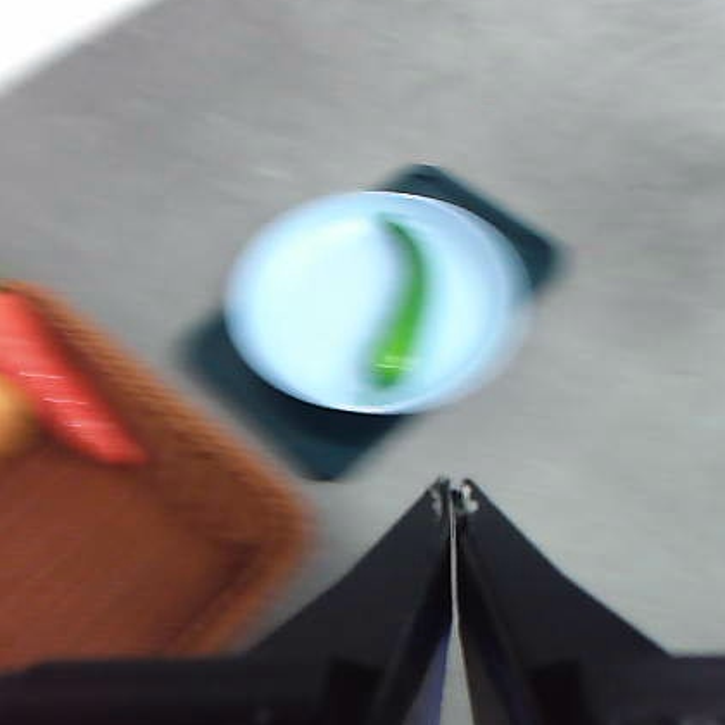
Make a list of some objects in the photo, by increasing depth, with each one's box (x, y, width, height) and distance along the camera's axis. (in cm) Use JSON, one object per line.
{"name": "dark green mat", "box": [185, 166, 374, 314], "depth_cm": 52.9}
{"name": "green chili pepper", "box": [371, 218, 57, 169], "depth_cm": 55.3}
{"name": "light blue plate", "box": [224, 192, 304, 221], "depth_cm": 59.8}

